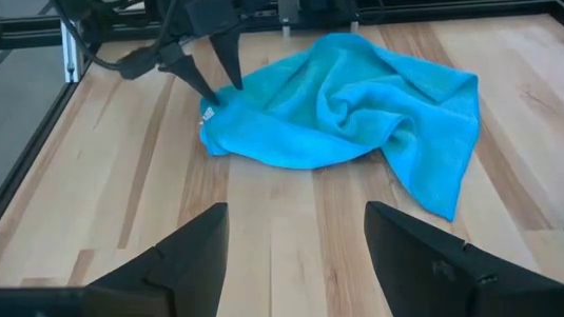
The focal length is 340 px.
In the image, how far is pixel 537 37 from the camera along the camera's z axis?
0.519 metres

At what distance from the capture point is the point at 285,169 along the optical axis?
36.5cm

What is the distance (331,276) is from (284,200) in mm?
85

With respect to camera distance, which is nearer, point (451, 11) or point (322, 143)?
point (322, 143)

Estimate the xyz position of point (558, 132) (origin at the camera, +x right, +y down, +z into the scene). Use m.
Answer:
(0.304, -0.029, 0.392)

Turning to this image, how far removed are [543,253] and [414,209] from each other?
0.105 meters

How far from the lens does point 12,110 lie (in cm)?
44.6

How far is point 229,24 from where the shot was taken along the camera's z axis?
36.8 centimetres

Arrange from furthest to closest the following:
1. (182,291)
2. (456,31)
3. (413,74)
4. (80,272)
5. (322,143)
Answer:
(456,31), (413,74), (322,143), (80,272), (182,291)

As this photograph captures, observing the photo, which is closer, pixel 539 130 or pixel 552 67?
pixel 539 130

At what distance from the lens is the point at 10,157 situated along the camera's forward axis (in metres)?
0.387

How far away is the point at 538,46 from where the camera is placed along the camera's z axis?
19.85 inches

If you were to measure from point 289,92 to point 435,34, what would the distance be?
268 millimetres

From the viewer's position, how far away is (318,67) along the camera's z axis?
0.474 metres

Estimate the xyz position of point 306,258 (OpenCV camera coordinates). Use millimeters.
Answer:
(21, 87, 299)

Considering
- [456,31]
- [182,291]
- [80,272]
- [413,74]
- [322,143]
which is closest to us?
[182,291]

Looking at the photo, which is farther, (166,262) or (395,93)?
(395,93)

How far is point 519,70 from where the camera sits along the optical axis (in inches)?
18.42

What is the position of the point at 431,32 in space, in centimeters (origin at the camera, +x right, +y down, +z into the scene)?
(23.1, -19.6, 53.9)

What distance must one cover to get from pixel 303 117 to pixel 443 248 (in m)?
0.343

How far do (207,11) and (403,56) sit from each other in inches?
10.54

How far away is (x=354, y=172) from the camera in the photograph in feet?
1.184

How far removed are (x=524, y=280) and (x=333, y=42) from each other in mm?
477
